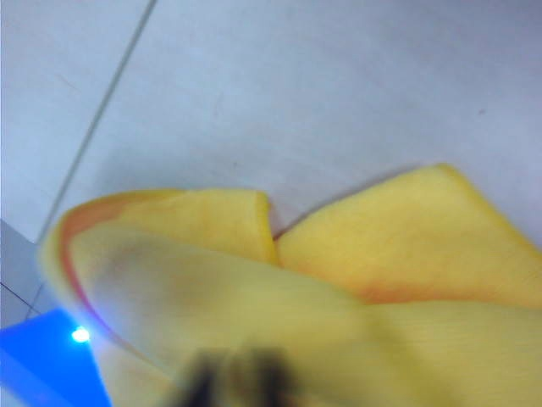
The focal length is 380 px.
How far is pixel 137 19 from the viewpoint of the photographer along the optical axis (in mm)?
197

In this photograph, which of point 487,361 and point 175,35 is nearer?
point 487,361

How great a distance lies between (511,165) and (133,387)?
0.194 m

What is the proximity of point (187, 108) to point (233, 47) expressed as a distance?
0.038 m

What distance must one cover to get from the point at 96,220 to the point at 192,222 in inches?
1.79

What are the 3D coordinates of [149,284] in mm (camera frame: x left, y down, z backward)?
(51, 33, -157)

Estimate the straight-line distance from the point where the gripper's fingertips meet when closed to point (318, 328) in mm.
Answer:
52

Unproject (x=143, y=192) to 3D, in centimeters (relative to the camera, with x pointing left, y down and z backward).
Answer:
(6.8, -0.5, -19.8)

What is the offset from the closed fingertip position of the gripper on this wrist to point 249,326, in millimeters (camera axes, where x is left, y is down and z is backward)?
(1, 8, -46)

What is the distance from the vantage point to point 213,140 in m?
0.196

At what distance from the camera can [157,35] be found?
0.196 metres

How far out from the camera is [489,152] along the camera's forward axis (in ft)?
0.558

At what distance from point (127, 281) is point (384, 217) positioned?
0.114 meters

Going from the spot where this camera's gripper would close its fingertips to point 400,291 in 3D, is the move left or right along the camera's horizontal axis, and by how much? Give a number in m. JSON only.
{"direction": "right", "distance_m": 0.064}

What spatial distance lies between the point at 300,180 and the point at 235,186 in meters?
0.034

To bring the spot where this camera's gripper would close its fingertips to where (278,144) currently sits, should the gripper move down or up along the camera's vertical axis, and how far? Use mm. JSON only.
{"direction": "up", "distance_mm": 66}

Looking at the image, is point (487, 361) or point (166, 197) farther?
point (166, 197)

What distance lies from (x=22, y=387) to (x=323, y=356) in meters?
0.260

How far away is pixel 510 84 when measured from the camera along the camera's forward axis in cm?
16.5

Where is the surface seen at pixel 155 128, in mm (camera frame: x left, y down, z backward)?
(63, -39, -202)

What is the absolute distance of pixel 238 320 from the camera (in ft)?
0.468

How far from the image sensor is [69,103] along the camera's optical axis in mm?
212

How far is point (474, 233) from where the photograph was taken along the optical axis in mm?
163

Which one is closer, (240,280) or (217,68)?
(240,280)

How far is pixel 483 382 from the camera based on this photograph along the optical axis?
0.148m
